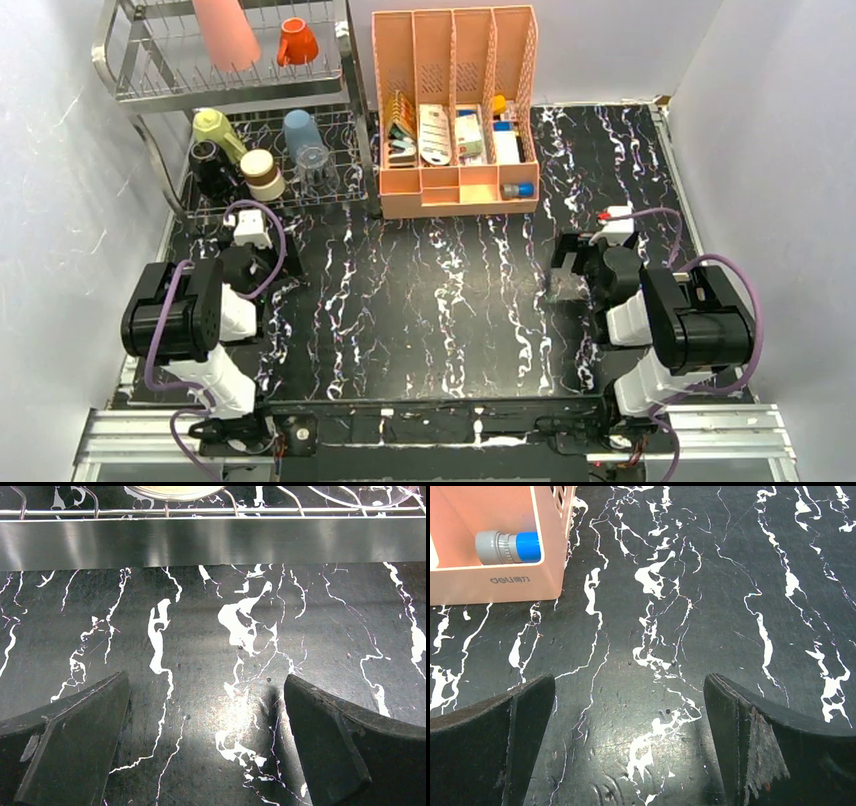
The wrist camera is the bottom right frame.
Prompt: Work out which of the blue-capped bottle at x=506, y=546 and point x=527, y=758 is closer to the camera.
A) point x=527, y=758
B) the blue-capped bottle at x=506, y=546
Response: A) point x=527, y=758

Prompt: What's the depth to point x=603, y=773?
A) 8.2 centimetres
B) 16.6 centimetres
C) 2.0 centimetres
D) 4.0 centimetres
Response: B) 16.6 centimetres

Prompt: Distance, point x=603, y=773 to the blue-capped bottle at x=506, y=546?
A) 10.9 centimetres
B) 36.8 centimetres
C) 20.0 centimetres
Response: C) 20.0 centimetres

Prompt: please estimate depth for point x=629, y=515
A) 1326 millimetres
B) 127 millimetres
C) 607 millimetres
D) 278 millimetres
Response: D) 278 millimetres

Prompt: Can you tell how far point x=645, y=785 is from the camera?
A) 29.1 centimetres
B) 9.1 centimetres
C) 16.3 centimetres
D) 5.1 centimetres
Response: C) 16.3 centimetres

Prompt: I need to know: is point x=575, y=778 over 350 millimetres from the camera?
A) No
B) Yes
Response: A) No

